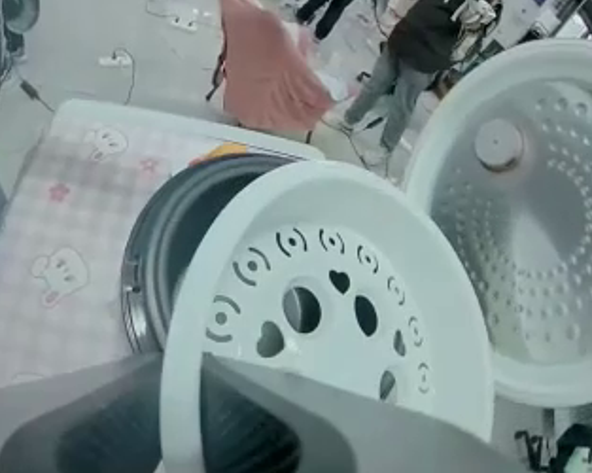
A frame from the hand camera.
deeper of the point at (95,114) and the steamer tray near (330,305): the point at (95,114)
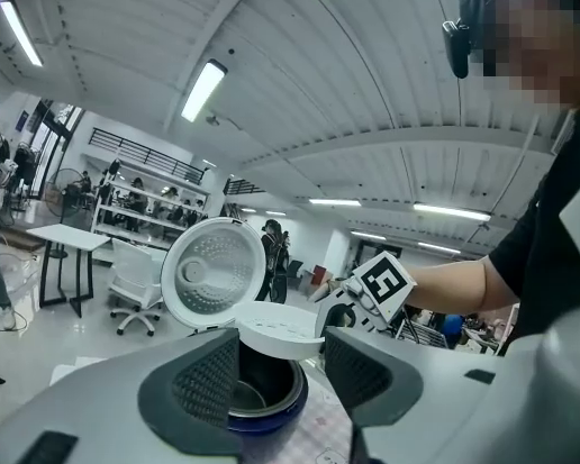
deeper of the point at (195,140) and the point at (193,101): the point at (195,140)
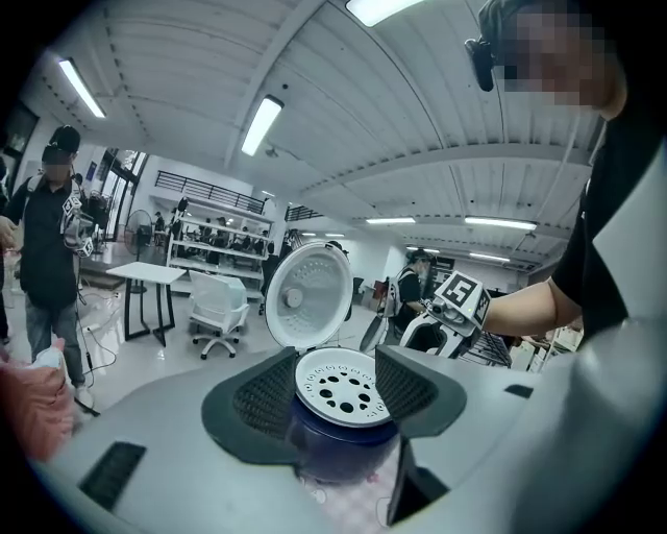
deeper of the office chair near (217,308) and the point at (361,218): the point at (361,218)
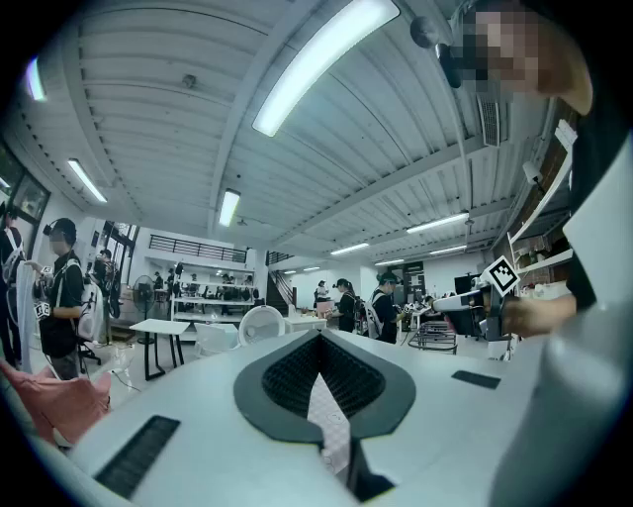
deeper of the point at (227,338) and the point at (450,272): the point at (450,272)
